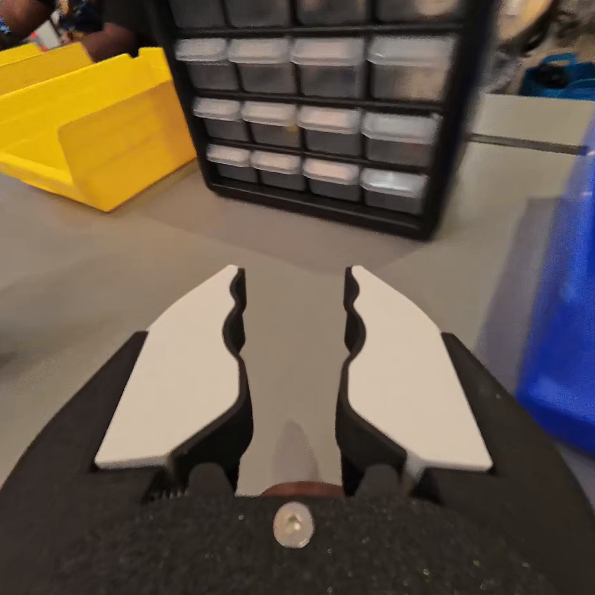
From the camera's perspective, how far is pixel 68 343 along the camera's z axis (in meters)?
0.270

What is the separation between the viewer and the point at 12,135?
1.464 ft

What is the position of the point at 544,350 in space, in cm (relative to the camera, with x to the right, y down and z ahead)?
(10.5, 2.3, 14.2)

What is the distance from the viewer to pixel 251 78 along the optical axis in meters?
0.285

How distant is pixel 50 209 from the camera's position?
16.73 inches

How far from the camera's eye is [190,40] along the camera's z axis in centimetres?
28.5

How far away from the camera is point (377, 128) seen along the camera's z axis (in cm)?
25.2

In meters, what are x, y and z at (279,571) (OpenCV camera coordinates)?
(-0.002, 0.037, 0.045)

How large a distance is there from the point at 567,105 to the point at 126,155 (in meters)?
0.606

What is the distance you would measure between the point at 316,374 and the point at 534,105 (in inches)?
21.29

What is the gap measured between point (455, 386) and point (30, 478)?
0.086 m

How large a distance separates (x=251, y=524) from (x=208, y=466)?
0.014 meters

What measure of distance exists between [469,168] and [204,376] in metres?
0.418

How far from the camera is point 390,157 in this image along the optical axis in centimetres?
27.5

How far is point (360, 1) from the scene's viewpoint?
0.214 m

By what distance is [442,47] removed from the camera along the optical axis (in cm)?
20.5

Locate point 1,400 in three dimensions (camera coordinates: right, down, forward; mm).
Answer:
(-214, 74, 240)
